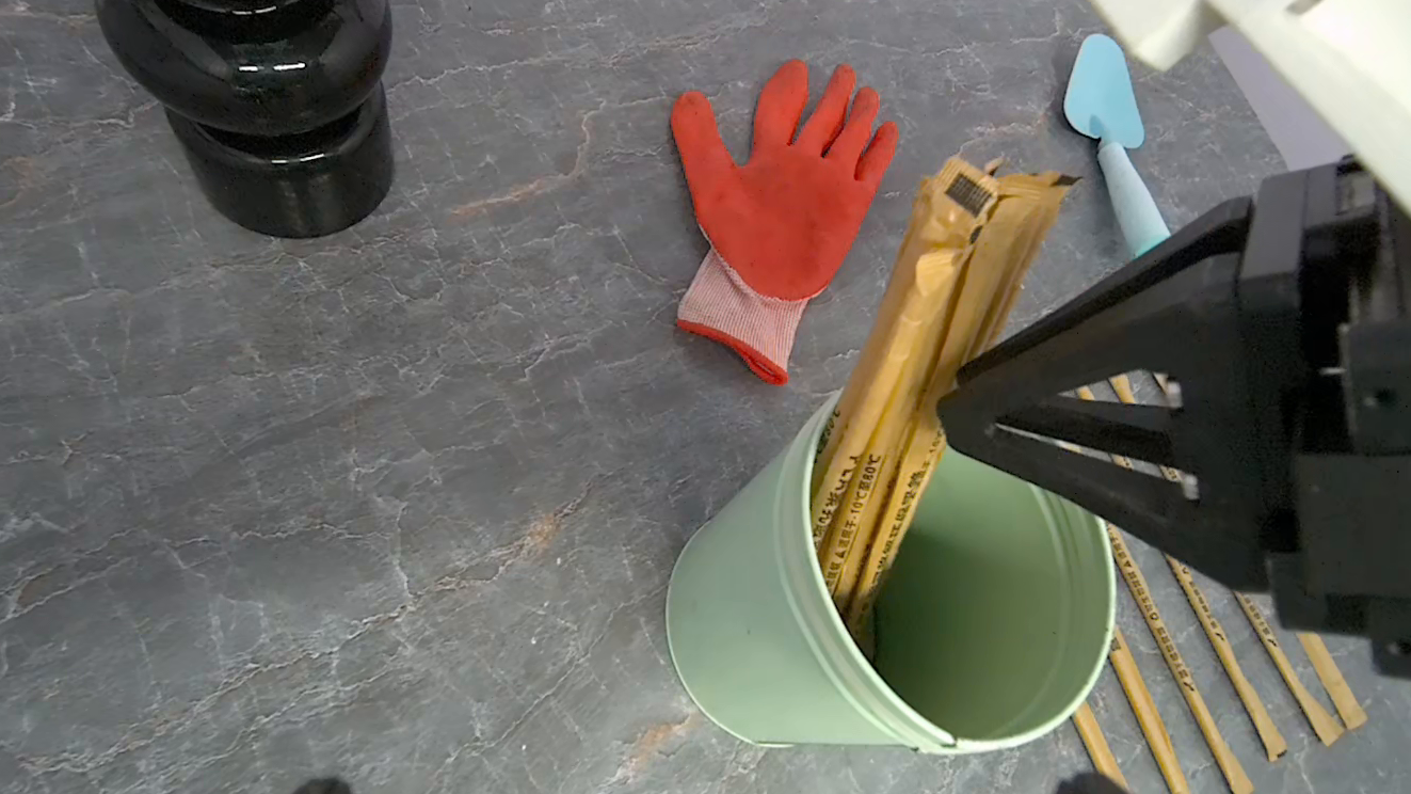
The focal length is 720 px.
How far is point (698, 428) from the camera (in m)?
0.374
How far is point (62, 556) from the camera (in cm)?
27.9
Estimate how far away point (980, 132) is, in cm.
52.7
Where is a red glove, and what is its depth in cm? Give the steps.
Position in the image: (778, 209)
Edge pixels: (683, 163), (850, 244)
Apparent span = sqrt((850 - 683)^2 + (244 - 163)^2) = 186 px
Actual span: about 10.9 cm
Depth = focal length * actual span / apparent span = 720 * 10.9 / 186 = 42.2 cm
